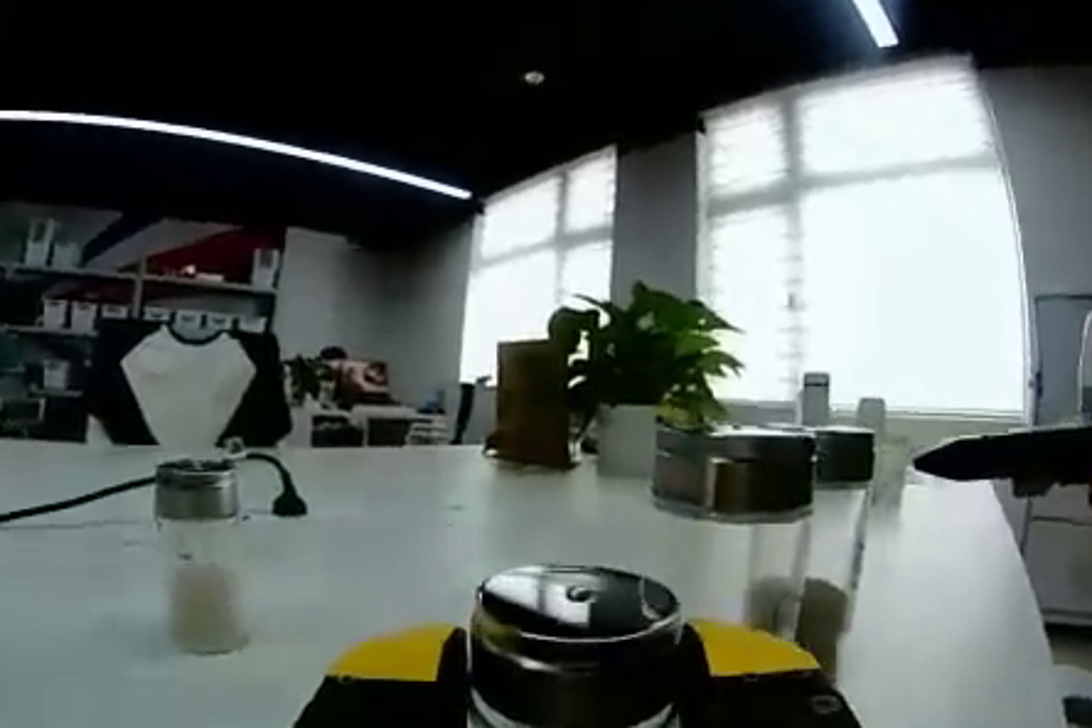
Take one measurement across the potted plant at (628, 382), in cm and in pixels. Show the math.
Actual span ≈ 31.5 cm
Endpoints: (568, 400), (729, 353)
Apparent span = √((729 − 568)² + (400 − 353)²) = 168 px
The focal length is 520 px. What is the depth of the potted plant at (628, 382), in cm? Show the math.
Depth = focal length × actual span / apparent span = 520 × 31.5 / 168 = 97.5 cm
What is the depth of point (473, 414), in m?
2.054
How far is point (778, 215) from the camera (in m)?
2.489
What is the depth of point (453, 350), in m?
4.492
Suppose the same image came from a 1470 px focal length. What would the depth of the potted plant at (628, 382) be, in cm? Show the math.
Depth = focal length × actual span / apparent span = 1470 × 31.5 / 168 = 275.6 cm
